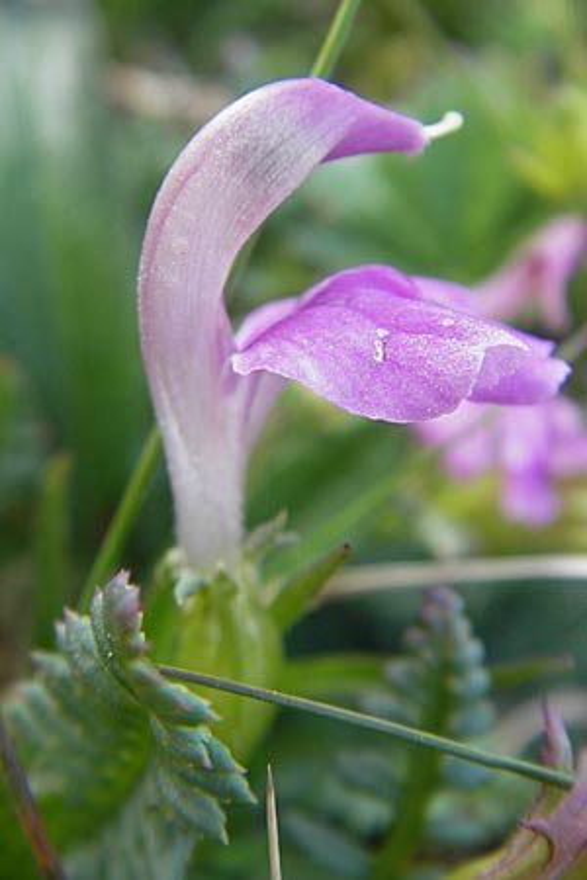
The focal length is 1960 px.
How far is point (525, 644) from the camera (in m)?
0.101
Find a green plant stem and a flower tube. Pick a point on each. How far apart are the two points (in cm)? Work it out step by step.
Green plant stem: pixel (376, 724), depth ≈ 6.9 cm
Flower tube: pixel (304, 333), depth ≈ 7.0 cm
Offset across the image ≈ 1.4 cm
Depth offset = 7.0 - 6.9 = 0.1 cm
Straight-line distance = sqrt(offset across the image^2 + depth offset^2) = sqrt(1.4^2 + 0.1^2) = 1.4 cm
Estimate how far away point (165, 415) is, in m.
0.077
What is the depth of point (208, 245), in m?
0.074
